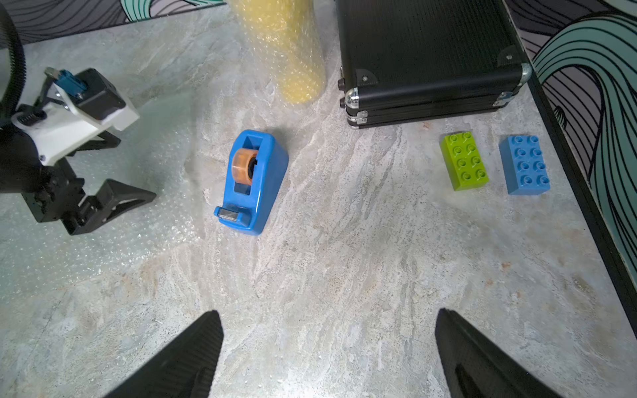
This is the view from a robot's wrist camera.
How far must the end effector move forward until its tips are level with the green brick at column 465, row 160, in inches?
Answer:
Roughly 7.7 inches
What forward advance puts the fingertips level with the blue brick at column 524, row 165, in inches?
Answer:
Roughly 7.4 inches
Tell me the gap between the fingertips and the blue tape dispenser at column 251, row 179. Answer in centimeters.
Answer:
Roughly 21.2 centimeters
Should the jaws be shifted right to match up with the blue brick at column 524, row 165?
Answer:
Yep
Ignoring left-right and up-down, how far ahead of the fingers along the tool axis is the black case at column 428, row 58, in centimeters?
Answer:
Roughly 24.8 centimeters
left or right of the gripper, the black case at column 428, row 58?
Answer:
Right
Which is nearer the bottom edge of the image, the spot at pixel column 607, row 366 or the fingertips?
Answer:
The spot at pixel column 607, row 366
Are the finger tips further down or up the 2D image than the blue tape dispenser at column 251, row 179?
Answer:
Down
